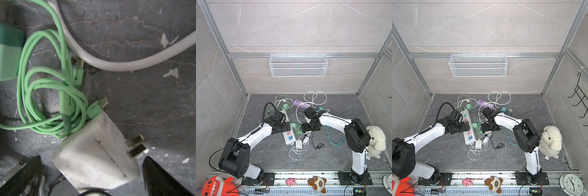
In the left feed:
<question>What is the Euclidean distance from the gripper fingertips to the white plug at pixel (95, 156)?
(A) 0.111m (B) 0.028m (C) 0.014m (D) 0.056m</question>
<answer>C</answer>
